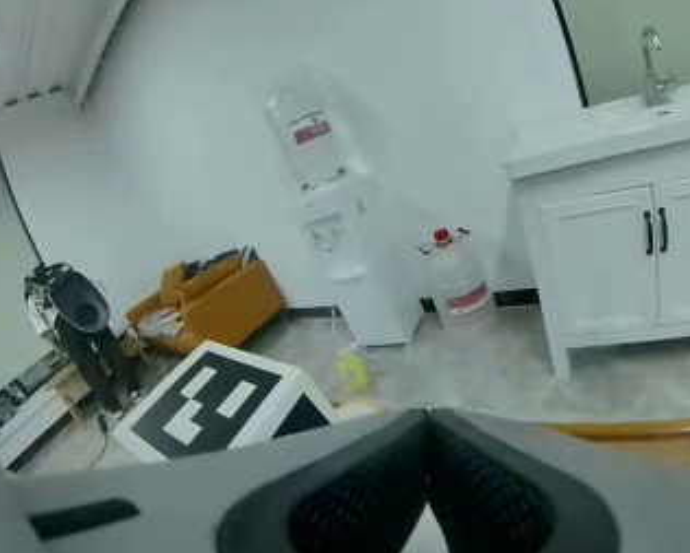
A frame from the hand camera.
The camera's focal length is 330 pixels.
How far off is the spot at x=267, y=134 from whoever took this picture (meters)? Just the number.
1.722

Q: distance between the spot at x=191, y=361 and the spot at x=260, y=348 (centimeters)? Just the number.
228.5

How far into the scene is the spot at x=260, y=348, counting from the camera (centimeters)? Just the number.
233.0

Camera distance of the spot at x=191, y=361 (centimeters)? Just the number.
15.3

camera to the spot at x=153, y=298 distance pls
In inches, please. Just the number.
123.7

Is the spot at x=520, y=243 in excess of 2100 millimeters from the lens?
Nope

